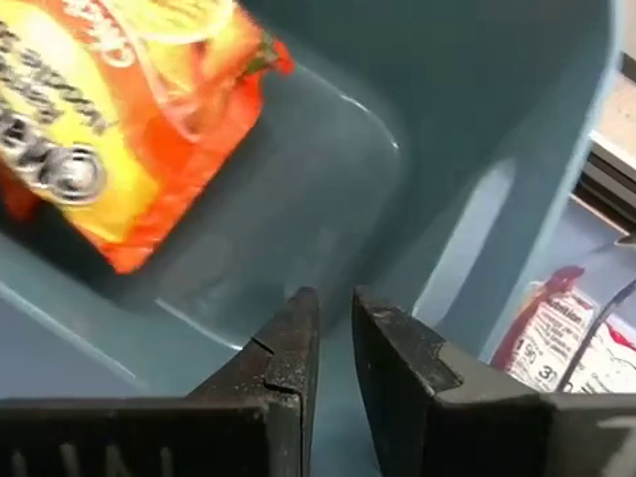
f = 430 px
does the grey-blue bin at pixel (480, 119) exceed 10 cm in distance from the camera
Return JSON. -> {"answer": true}
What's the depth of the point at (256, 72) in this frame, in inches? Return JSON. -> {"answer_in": 7.3}
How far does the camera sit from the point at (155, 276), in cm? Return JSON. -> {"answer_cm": 19.6}
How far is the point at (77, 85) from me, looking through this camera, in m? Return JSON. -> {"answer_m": 0.158}
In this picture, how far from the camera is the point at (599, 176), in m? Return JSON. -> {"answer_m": 0.229}
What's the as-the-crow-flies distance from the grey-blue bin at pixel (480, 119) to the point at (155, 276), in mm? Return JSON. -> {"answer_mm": 160}
